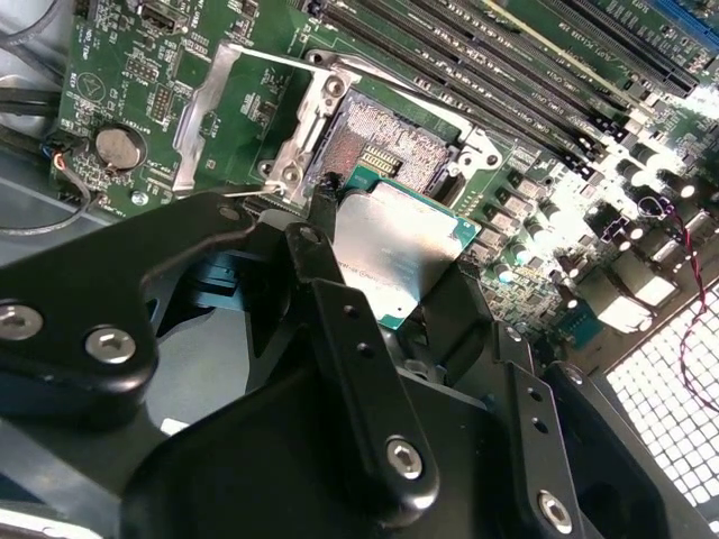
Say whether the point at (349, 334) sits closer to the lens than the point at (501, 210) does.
yep

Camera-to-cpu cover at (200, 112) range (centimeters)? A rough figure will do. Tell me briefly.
20 centimeters.

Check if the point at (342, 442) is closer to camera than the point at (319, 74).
yep

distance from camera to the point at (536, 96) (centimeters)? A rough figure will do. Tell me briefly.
Somewhere near 20 centimeters.

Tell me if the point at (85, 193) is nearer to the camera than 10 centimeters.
nope

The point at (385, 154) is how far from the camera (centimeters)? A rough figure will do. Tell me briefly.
Maybe 21 centimeters.

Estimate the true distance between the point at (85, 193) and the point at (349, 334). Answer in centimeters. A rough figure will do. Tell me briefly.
They're about 19 centimeters apart.

